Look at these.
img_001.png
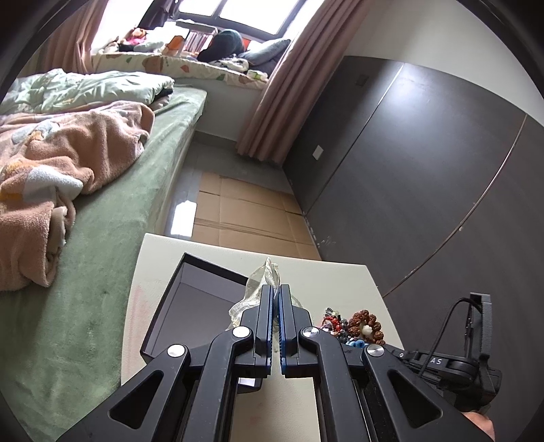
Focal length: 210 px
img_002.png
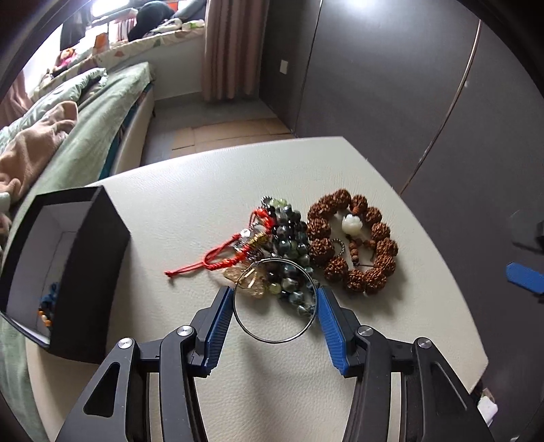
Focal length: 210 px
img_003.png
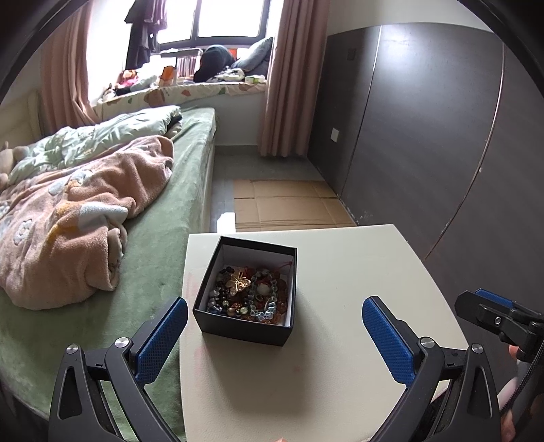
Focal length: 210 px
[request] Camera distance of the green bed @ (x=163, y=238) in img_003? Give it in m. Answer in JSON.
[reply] {"estimate_m": 0.33}
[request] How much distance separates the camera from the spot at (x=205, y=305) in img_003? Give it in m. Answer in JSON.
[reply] {"estimate_m": 0.23}
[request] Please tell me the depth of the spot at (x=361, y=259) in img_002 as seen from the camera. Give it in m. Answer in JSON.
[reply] {"estimate_m": 0.16}
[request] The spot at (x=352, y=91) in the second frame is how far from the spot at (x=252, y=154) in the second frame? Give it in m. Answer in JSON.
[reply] {"estimate_m": 0.66}
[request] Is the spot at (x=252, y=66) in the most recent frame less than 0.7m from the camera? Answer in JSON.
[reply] {"estimate": false}
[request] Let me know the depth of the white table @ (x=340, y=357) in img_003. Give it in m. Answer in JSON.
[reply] {"estimate_m": 0.22}
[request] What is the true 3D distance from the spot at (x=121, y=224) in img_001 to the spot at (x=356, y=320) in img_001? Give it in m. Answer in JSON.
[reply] {"estimate_m": 0.39}
